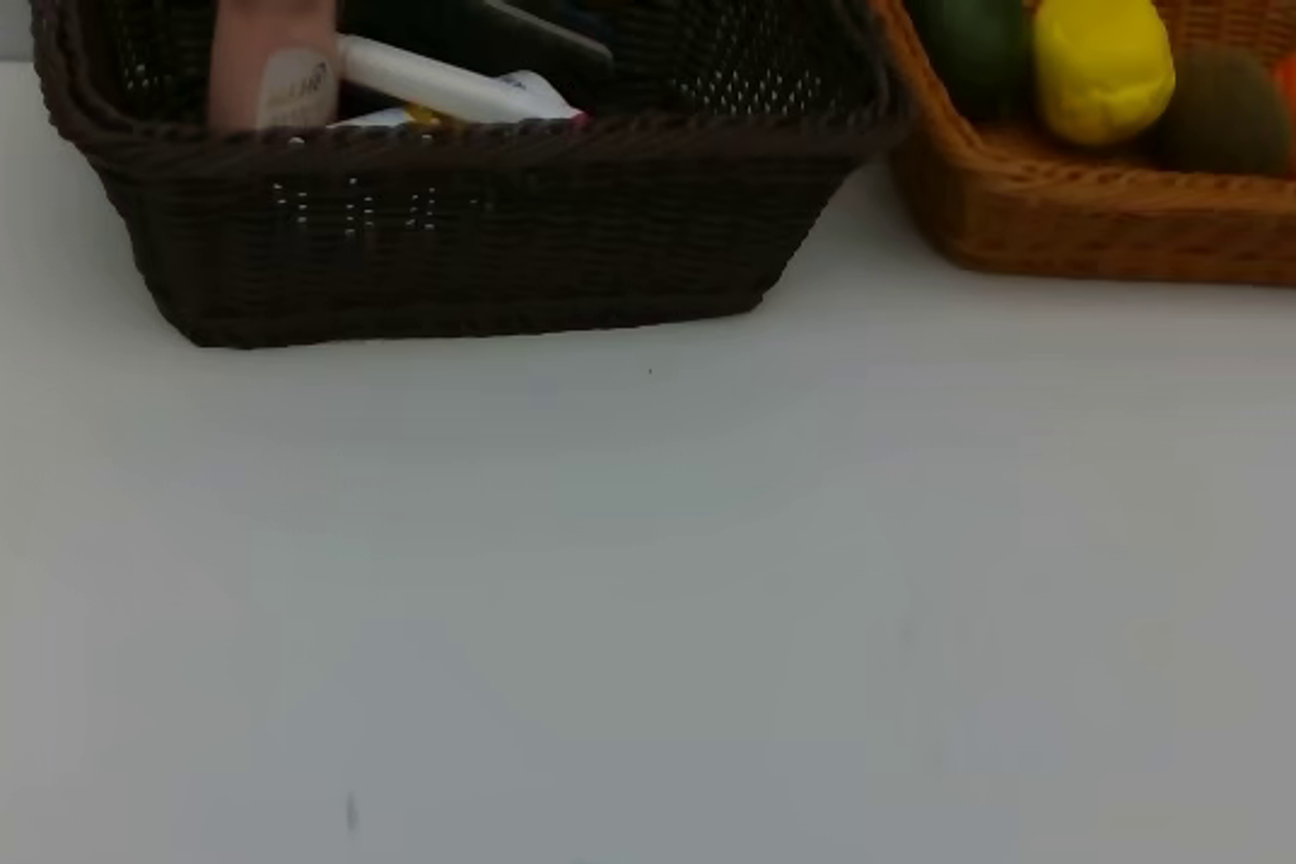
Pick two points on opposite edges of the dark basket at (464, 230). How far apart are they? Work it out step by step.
Real span: about 25.6 cm
Edges: (97, 174), (848, 174)
Span in the image = 848 - 97 = 751 px
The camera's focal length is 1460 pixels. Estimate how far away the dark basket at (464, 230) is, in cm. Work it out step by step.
Depth = focal length * real span / span in the image = 1460 * 25.6 / 751 = 49.8 cm
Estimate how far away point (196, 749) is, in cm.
42.6
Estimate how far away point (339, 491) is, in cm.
50.1
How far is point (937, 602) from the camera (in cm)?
51.8
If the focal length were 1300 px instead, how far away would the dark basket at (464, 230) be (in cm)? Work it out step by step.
Depth = focal length * real span / span in the image = 1300 * 25.6 / 751 = 44.3 cm
